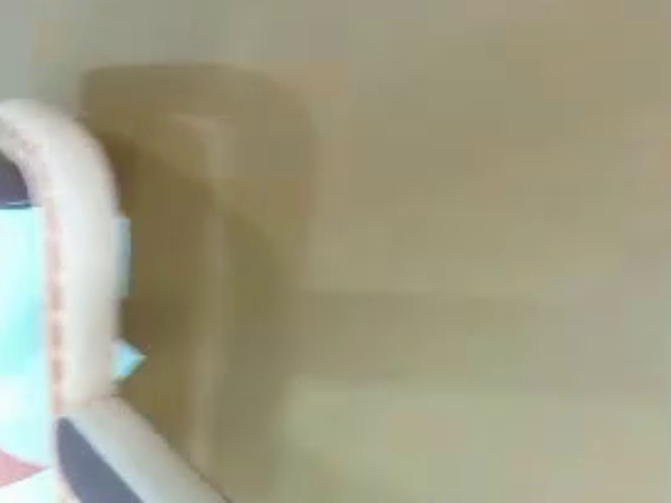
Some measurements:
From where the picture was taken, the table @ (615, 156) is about 208 mm away.
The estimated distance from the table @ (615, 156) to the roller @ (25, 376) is 144 mm.
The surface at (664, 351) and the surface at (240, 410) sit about 121 mm from each other.
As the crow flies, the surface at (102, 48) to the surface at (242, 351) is 92 mm.
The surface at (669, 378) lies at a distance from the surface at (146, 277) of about 145 mm.
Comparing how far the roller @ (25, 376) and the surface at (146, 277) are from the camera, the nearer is the roller @ (25, 376).
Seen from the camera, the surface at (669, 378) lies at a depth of 227 mm.
